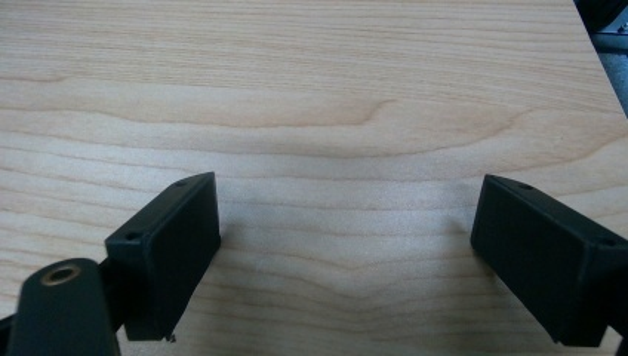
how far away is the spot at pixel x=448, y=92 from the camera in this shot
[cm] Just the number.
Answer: 15.2
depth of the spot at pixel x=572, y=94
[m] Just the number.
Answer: 0.150
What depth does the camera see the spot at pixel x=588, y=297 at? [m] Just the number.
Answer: 0.067
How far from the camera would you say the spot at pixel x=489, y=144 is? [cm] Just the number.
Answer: 14.1
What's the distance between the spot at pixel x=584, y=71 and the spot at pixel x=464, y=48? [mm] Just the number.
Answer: 57
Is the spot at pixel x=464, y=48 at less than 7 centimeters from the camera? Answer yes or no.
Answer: no
